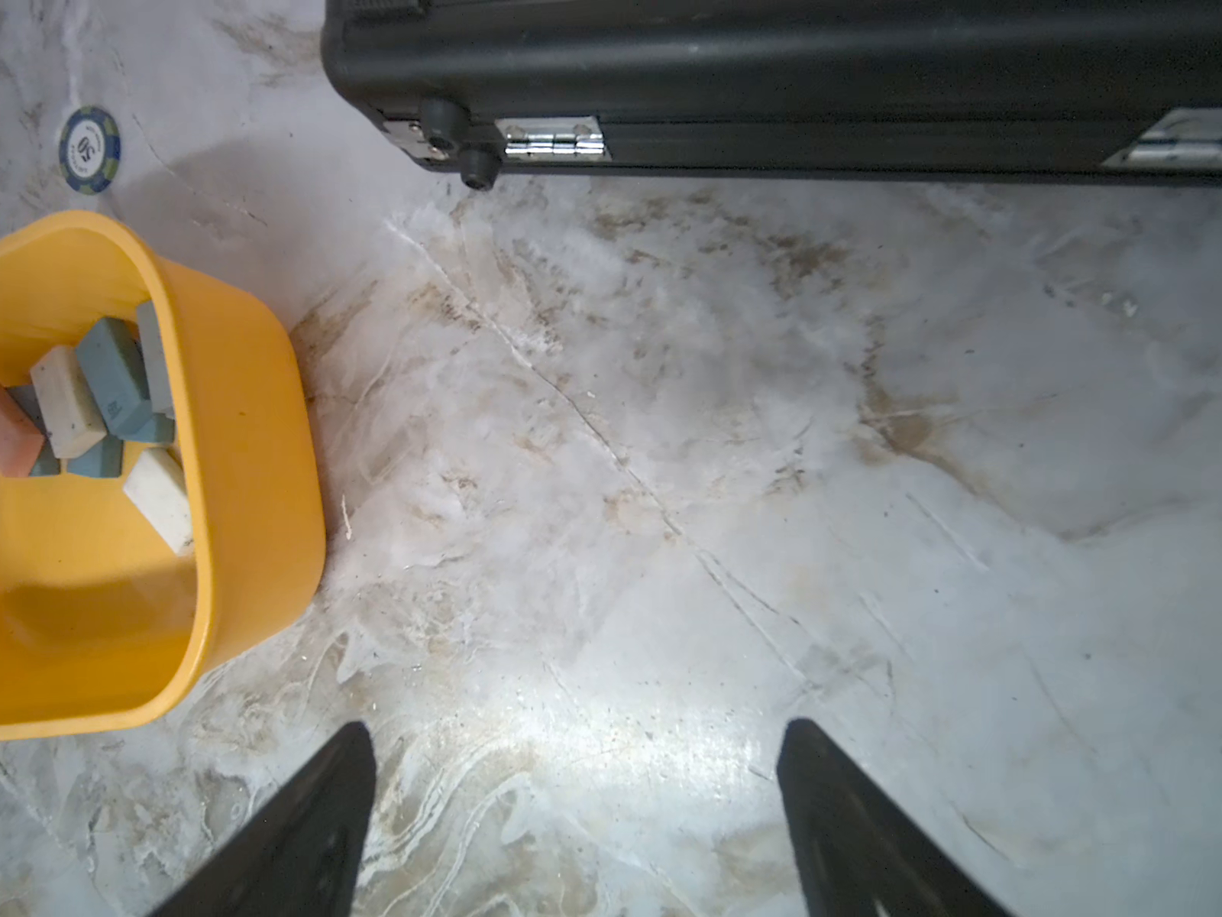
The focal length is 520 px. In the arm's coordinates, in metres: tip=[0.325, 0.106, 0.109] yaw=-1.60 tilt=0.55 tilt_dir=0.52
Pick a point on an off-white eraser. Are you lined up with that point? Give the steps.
Off-white eraser: at (68, 406)
Going straight down, the gripper lands at: (663, 608)
Offset right in the image ≈ -0.269 m
Offset up in the image ≈ 0.070 m
Image right, in the arm's axes = (cos(yaw), sin(yaw)) = (cos(-1.60), sin(-1.60)) = (-0.029, -1.000)
Image up, in the arm's axes = (-sin(yaw), cos(yaw)) = (1.000, -0.029)
Move = offset right * image right + offset up * image up = -0.269 * (-0.029, -1.000) + 0.070 * (1.000, -0.029) = (0.078, 0.267) m
Goal = tip + move = (0.325, 0.106) + (0.078, 0.267) = (0.403, 0.373) m
Length of the move = sqrt(0.078^2 + 0.267^2) = 0.278 m
Lined up (within 0.02 m)? 0.278 >= 0.02, so no
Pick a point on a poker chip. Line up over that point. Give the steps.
Poker chip: at (88, 135)
Going straight down, the gripper lands at: (663, 608)
Offset right in the image ≈ -0.287 m
Offset up in the image ≈ 0.199 m
Image right, in the arm's axes = (cos(yaw), sin(yaw)) = (cos(-1.60), sin(-1.60)) = (-0.029, -1.000)
Image up, in the arm's axes = (-sin(yaw), cos(yaw)) = (1.000, -0.029)
Move = offset right * image right + offset up * image up = -0.287 * (-0.029, -1.000) + 0.199 * (1.000, -0.029) = (0.207, 0.281) m
Goal = tip + move = (0.325, 0.106) + (0.207, 0.281) = (0.532, 0.387) m
Length of the move = sqrt(0.207^2 + 0.281^2) = 0.349 m
Lined up to begin with (within 0.02 m)? 0.349 >= 0.02, so no
